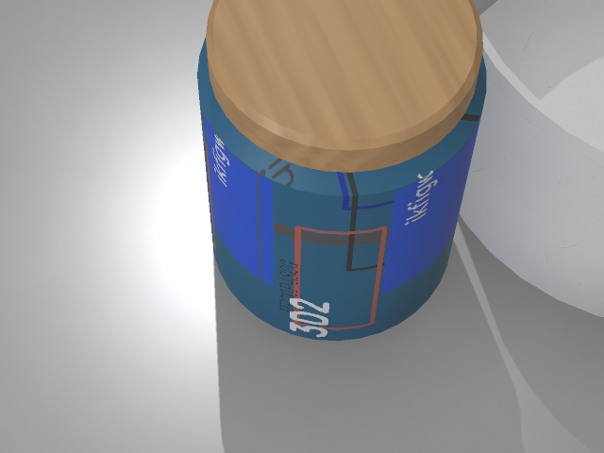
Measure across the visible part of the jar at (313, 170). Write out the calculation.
True size: about 8.0 cm
Edge pixels: (206, 170), (468, 170)
Size in the image = 468 - 206 = 262 px
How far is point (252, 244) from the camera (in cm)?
41.3
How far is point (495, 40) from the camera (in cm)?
51.8
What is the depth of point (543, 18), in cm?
52.4
